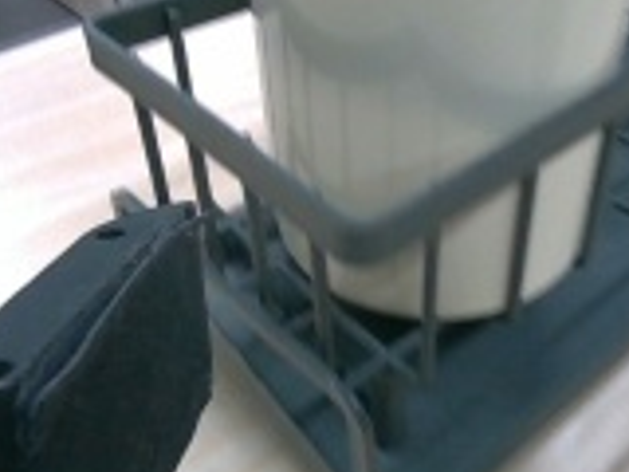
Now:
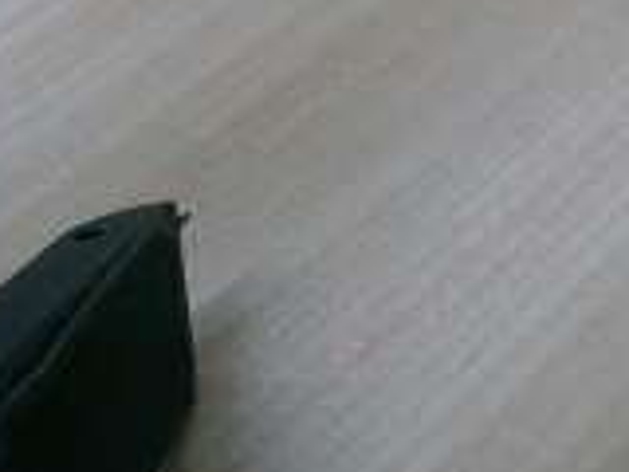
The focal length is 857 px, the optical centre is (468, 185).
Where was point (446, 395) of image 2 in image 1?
out of view
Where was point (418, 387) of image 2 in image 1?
out of view
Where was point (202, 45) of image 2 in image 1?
out of view
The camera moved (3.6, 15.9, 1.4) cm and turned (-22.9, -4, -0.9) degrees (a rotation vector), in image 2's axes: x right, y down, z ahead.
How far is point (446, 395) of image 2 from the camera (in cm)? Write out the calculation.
Match in image 1: out of view, so can't triangulate
Depth by eye ~ 10.2 cm
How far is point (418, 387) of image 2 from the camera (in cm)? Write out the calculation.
Match in image 1: out of view, so can't triangulate
Depth by eye ~ 10.2 cm
